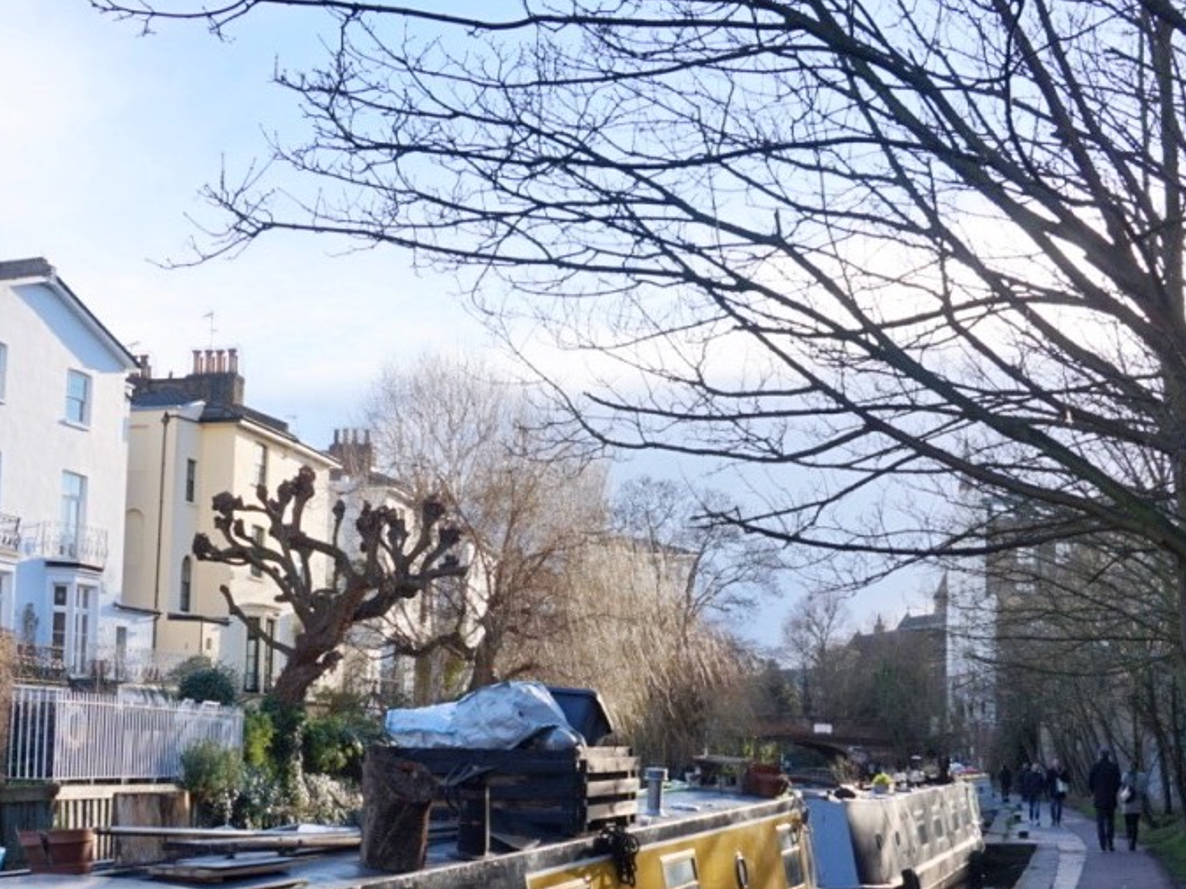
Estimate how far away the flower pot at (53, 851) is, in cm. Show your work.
Opposite edges: (21, 848), (96, 845)
Real size ≈ 31.8 cm
Size in pixels = √((96 − 21)² + (848 − 845)²) = 75 px
Focal length ≈ 1590 px
Depth = focal length × real size / size in pixels = 1590 × 31.8 / 75 = 674.2 cm
